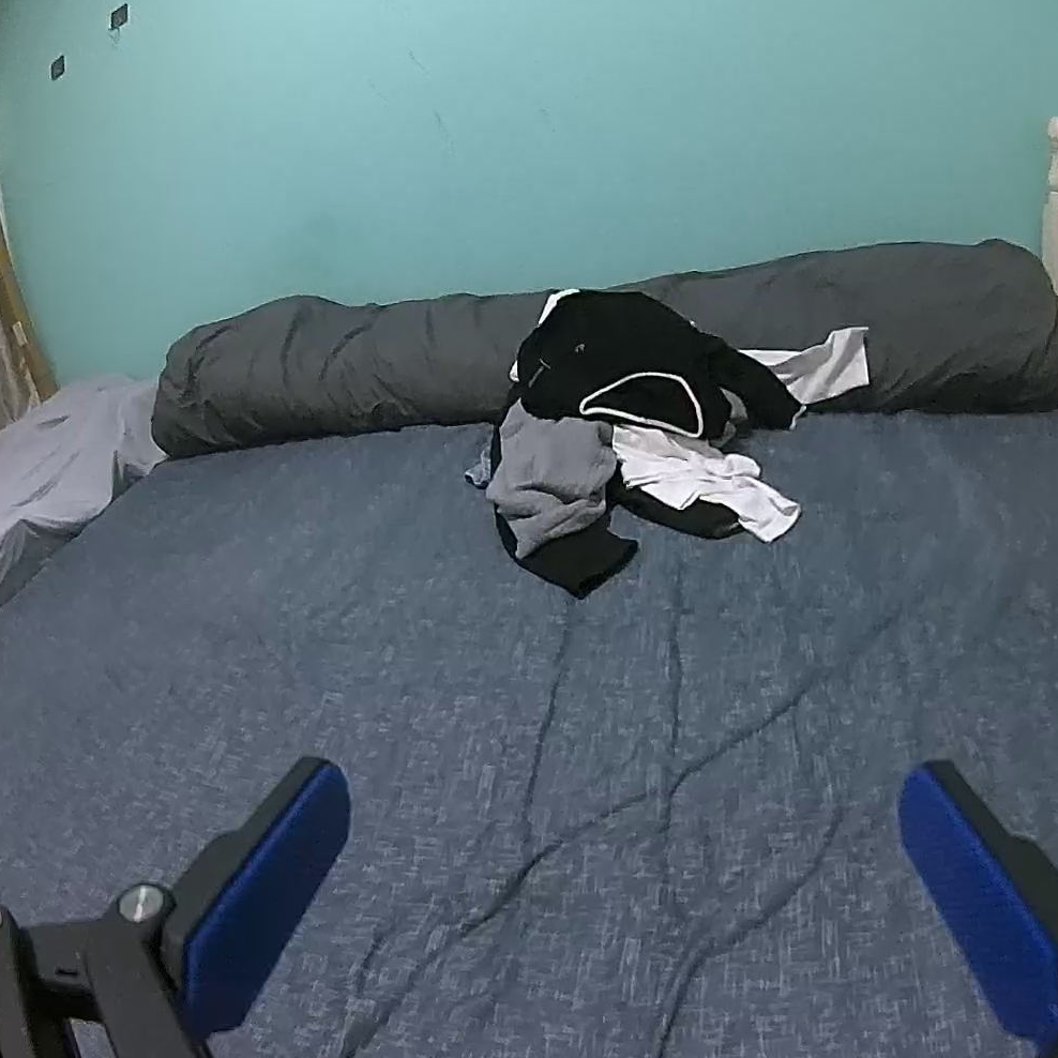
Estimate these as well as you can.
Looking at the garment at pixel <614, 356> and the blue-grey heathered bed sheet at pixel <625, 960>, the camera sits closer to the blue-grey heathered bed sheet.
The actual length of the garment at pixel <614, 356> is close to forty-one centimetres.
